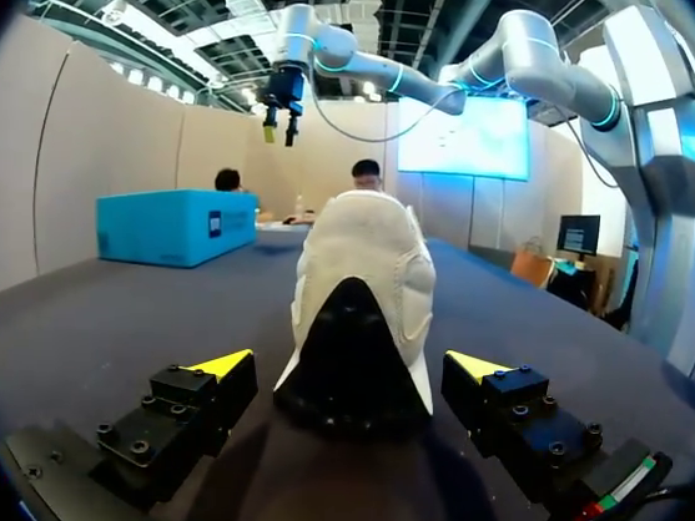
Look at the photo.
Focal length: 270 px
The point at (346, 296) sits 10.6 centimeters from the camera.
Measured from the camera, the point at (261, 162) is 242.6 centimeters away.
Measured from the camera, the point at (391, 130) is 216.3 centimeters away.
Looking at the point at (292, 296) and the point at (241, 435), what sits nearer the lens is the point at (241, 435).
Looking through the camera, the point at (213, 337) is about 20.7 centimeters away.
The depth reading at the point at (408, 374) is 11.9 centimeters.
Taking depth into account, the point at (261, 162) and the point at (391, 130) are 130.4 centimeters apart.
